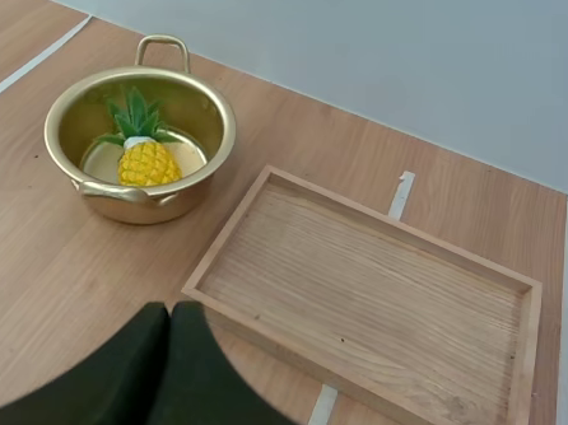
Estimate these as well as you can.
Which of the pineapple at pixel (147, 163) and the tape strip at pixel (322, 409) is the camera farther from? The pineapple.
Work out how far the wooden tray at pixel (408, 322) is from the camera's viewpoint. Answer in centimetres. Approx. 39.8 cm.
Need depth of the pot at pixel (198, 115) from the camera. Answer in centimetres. Approx. 48.7 cm.
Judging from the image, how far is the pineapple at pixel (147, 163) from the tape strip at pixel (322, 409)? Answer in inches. Approx. 9.4 in.
